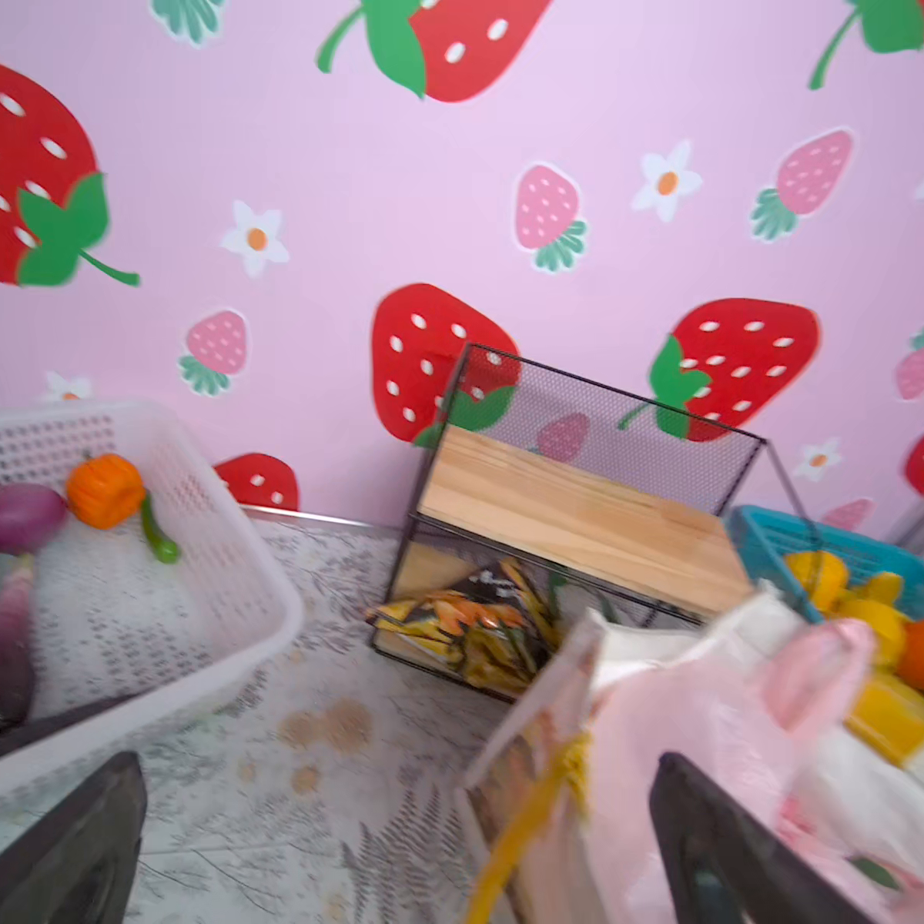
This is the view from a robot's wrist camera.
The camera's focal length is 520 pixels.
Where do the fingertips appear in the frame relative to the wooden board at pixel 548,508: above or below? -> below
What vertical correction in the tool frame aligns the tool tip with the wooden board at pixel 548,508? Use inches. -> 5.3 in down
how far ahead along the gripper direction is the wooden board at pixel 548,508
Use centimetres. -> 33.5 cm
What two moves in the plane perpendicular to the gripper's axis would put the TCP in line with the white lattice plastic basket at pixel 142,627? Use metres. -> 0.224 m left; 0.223 m down
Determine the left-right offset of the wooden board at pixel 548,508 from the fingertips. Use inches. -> 5.3 in right
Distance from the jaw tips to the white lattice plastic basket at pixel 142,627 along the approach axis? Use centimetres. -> 29.9 cm
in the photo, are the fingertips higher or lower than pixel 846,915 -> higher
